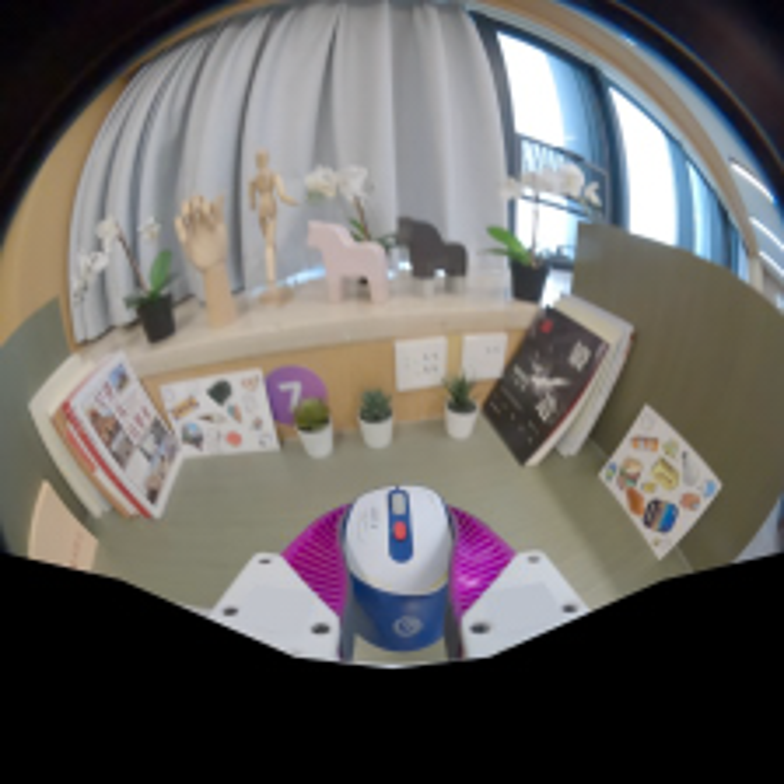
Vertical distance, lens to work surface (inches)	14
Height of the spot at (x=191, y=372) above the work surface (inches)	6
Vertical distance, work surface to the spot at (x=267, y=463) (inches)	0
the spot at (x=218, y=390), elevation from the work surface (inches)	5
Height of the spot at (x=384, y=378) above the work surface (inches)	4
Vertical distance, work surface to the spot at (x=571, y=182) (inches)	18
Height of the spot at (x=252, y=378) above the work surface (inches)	5
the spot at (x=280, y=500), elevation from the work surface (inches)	0
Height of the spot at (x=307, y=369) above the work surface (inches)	5
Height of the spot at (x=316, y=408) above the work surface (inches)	3
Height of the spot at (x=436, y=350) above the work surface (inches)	6
